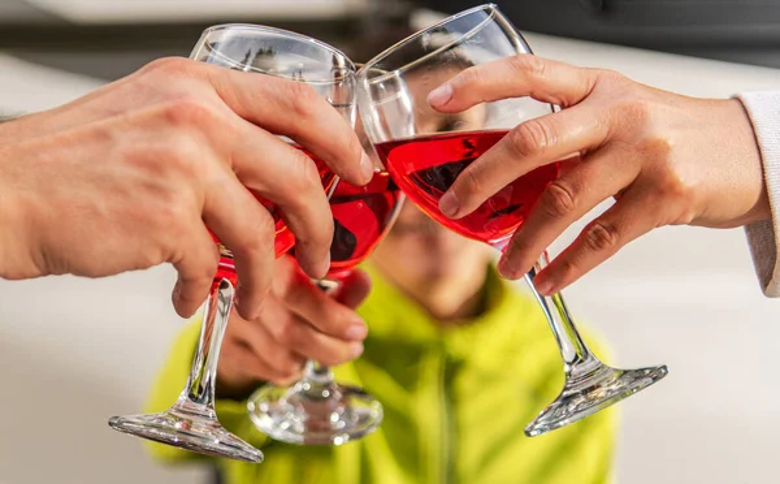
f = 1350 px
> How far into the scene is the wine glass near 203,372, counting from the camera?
Approximately 23.9 inches.
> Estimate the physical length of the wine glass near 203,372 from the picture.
Approximately 7.1 inches.
